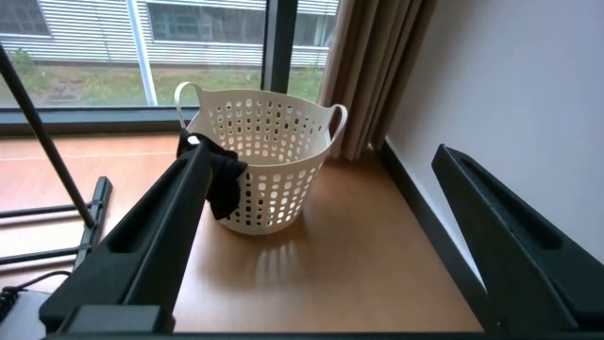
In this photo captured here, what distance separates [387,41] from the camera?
92.4 centimetres

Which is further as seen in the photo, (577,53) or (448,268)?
(448,268)

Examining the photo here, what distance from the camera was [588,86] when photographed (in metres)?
0.571

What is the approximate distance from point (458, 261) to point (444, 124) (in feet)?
1.365

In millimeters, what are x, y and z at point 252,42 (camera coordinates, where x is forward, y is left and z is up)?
(1156, 191, 494)

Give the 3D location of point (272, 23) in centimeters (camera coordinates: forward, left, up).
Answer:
(102.6, 10.2, 50.3)

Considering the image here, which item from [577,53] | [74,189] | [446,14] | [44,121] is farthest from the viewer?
[44,121]

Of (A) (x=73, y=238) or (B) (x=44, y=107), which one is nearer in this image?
(A) (x=73, y=238)

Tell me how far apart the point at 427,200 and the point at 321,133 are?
436mm

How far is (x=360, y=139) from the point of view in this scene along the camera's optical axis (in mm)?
1186

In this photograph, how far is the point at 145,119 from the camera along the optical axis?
1177 millimetres

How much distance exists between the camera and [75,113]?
1.142 metres

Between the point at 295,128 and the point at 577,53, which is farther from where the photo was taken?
the point at 295,128

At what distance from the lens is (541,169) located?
663 millimetres

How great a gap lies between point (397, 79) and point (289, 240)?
0.678 m

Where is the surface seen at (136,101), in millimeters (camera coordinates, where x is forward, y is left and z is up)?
(1201, 664, 279)

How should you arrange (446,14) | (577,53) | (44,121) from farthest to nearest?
(44,121)
(446,14)
(577,53)

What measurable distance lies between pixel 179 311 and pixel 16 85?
58.5 cm

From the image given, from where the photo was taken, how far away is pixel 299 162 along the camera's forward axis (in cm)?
72.8

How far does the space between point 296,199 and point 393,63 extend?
0.565 meters

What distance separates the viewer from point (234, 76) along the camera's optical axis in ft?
4.037

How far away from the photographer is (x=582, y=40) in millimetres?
577

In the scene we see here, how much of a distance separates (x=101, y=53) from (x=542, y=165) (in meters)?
1.356
